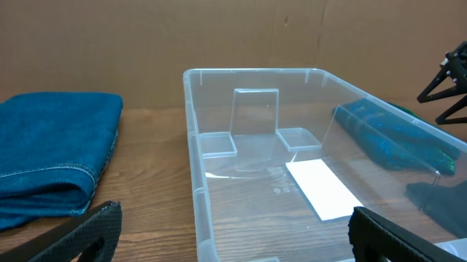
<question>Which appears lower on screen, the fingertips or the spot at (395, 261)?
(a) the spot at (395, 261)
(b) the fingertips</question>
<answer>a</answer>
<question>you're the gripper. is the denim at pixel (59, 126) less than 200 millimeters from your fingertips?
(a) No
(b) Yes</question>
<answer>a</answer>
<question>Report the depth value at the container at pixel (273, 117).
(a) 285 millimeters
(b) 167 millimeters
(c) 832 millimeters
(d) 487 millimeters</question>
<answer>d</answer>
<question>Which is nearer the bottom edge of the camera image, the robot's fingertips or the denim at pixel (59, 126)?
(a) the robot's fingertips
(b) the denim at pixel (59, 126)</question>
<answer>a</answer>
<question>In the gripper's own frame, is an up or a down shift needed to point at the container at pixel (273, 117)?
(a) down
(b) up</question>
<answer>a</answer>
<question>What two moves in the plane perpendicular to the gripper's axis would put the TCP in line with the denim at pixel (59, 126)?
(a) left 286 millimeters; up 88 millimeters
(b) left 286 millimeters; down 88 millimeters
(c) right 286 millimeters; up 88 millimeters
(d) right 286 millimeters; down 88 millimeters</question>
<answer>b</answer>
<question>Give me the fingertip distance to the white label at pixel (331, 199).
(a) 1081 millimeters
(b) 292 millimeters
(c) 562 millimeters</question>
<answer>b</answer>
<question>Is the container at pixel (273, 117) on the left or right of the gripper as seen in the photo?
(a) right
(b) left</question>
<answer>a</answer>
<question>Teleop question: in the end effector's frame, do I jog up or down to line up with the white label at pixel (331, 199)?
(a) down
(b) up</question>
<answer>a</answer>
